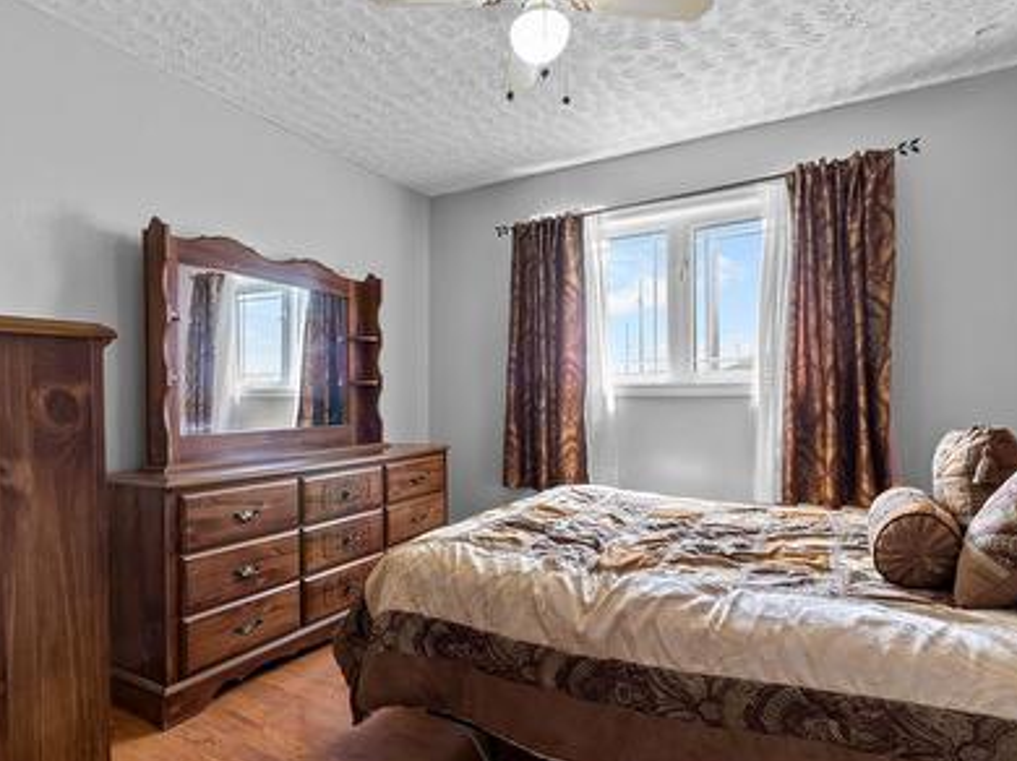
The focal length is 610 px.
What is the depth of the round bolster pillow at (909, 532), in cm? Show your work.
Endpoints: (915, 487), (915, 589)
Actual size ~ 24.4 cm
Apparent size = 589 - 487 = 102 px
Depth = focal length * actual size / apparent size = 610 * 24.4 / 102 = 145.9 cm
